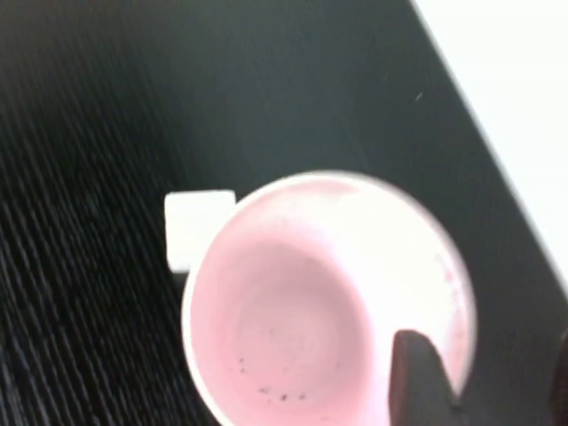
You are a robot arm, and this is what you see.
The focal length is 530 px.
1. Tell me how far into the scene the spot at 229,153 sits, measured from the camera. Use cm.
29.5 cm
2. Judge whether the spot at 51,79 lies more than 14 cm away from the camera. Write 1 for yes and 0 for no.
1
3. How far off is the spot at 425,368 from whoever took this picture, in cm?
9.3 cm
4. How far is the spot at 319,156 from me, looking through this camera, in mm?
307 mm
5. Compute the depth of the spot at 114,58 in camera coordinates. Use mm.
303 mm
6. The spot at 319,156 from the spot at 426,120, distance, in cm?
7.6 cm
